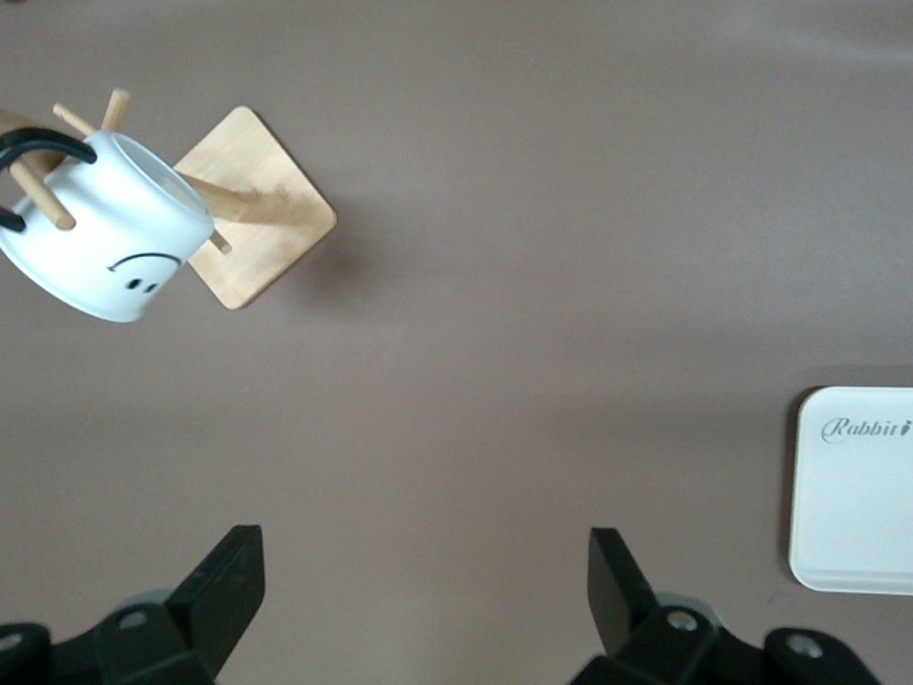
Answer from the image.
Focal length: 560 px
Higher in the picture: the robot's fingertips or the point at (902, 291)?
the point at (902, 291)

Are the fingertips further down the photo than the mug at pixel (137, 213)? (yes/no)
yes

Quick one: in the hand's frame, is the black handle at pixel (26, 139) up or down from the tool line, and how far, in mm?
up 162 mm

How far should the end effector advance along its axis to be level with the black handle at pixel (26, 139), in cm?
about 14.2 cm

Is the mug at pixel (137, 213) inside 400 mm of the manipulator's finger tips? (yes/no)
yes

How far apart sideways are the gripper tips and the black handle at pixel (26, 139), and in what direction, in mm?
left 222 mm

